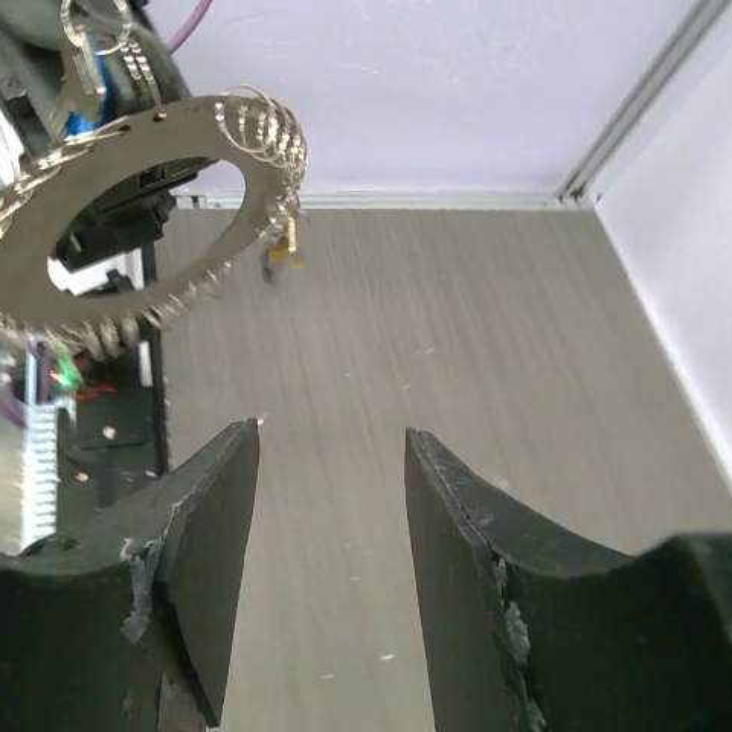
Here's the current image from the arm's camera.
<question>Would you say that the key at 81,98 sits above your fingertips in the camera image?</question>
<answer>yes</answer>
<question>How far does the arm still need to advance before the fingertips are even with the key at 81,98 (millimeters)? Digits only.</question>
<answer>107</answer>
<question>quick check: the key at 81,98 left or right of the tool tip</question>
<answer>left</answer>
